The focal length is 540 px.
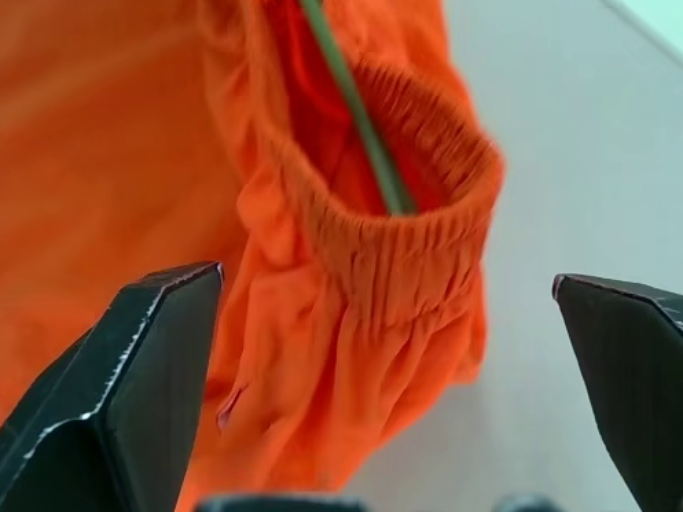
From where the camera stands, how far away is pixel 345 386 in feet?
0.425

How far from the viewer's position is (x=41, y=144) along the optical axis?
252 mm

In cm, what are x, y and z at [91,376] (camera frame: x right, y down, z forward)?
(-2.8, 1.4, 6.2)

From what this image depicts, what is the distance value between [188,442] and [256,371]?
0.053m

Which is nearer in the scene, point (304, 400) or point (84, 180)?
point (304, 400)

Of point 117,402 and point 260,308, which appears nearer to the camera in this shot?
point 117,402

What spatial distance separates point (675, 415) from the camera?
69mm

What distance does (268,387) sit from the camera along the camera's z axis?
13.6 cm

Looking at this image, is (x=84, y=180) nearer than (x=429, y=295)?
No

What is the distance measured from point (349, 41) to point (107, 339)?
116 millimetres

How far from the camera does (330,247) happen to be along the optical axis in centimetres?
11.6

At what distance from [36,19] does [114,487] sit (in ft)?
0.968

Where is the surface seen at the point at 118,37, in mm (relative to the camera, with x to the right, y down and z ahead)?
(-114, -112, 277)

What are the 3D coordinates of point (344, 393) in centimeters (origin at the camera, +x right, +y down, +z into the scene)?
(0.1, 3.3, 13.0)

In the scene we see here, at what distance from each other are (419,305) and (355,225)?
0.082 ft

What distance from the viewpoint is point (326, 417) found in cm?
13.3

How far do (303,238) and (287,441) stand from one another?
5.1 cm

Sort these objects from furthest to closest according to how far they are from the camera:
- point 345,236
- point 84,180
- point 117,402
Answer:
point 84,180
point 345,236
point 117,402

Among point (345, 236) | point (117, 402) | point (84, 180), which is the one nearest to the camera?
point (117, 402)

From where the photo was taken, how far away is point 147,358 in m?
0.068

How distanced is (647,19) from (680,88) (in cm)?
5.1

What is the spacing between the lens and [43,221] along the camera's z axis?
0.239 meters

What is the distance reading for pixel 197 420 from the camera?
89 millimetres
